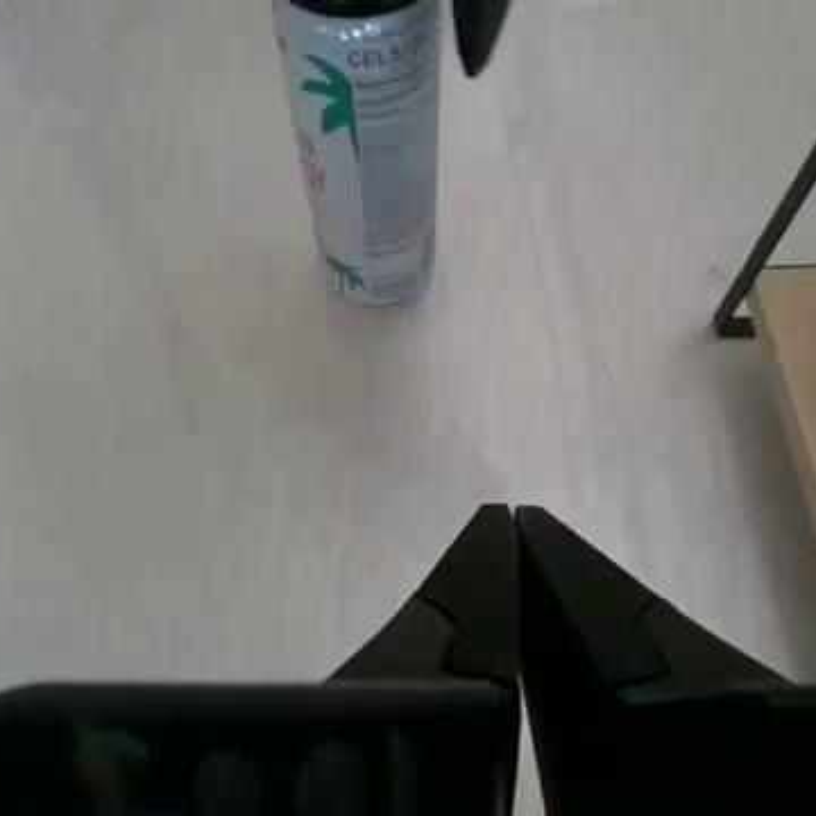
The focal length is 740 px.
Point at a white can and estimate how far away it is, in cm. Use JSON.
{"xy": [361, 60], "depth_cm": 23.0}
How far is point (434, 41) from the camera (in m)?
0.241
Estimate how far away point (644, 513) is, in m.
0.315
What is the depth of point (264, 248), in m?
0.382
